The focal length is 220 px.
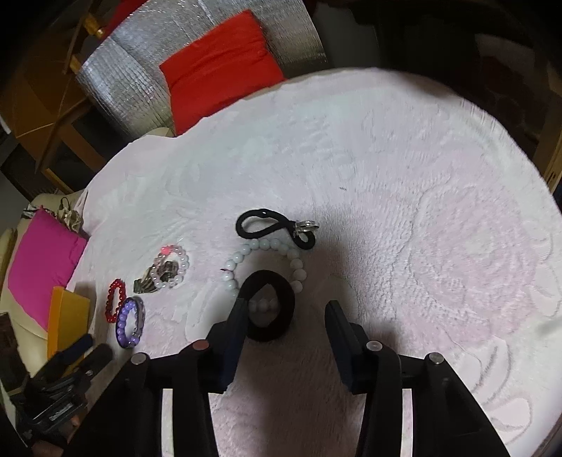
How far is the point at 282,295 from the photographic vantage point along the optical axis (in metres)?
0.144

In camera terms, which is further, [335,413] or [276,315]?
[276,315]

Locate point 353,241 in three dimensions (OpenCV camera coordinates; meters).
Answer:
(0.050, -0.005, 0.151)

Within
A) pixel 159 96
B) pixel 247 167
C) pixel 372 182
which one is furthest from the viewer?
pixel 159 96

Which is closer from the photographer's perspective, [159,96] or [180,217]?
[180,217]

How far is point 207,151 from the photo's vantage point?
31.6 cm

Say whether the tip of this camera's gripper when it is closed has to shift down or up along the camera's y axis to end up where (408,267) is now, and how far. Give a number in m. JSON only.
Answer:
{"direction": "up", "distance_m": 0.023}

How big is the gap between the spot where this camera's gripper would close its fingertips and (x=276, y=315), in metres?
0.020

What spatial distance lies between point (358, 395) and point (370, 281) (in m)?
0.074

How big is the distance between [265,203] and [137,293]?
0.185 metres

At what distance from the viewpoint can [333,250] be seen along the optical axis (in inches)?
6.07

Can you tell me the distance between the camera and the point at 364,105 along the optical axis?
0.750 feet

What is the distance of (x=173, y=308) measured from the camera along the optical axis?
17.9 centimetres

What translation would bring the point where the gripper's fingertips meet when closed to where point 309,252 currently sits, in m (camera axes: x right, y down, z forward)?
(0.018, -0.033, 0.031)

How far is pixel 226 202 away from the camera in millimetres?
221

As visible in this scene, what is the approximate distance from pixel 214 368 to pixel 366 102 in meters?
0.325

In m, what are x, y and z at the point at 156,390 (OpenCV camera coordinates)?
(-0.049, 0.055, 0.059)

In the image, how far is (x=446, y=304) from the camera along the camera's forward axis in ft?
0.342

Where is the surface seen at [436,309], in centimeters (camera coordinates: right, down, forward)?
(9.4, 3.8, 10.6)

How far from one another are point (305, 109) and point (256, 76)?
1.348 feet

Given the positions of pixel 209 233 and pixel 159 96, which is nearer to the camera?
pixel 209 233

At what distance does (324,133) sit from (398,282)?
0.605ft

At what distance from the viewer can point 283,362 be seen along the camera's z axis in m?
0.126

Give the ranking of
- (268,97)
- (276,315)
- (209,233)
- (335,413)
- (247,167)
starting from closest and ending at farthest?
(335,413) < (276,315) < (209,233) < (247,167) < (268,97)

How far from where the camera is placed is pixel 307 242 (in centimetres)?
16.4

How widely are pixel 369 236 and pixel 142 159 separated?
1.951ft

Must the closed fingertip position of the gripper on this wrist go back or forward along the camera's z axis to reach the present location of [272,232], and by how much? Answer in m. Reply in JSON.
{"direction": "forward", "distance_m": 0.052}
